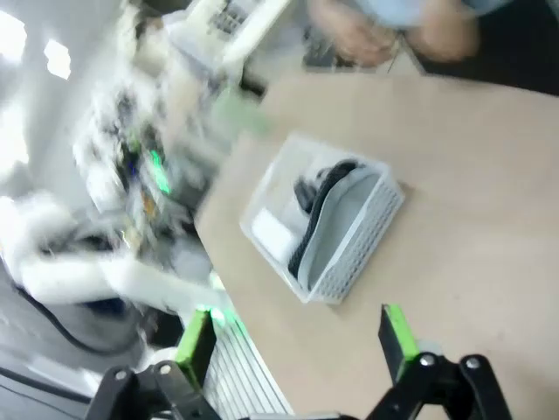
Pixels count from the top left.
### the spot at (x=469, y=198) further from lens than the spot at (x=401, y=208)
[A] No
[B] Yes
[A] No

### Which one is closer up, the spot at (x=480, y=251) or the basket near (x=323, y=223)?
[A] the spot at (x=480, y=251)
[B] the basket near (x=323, y=223)
[A] the spot at (x=480, y=251)

### Can you tell how far the spot at (x=395, y=222) is from the camera?
[A] 10 inches
[B] 60 inches
[C] 33 inches
[D] 18 inches
[D] 18 inches

### Give an estimate of the distance between the basket near (x=323, y=223) and the spot at (x=480, y=251).
[A] 3 inches
[B] 13 inches
[C] 8 inches
[D] 5 inches
[C] 8 inches

### does the spot at (x=327, y=382) sit further than 10 inches away from the lens
[A] No
[B] Yes
[B] Yes

### Distance of the spot at (x=329, y=403) from the lens?
[A] 17 inches
[B] 11 inches
[A] 17 inches

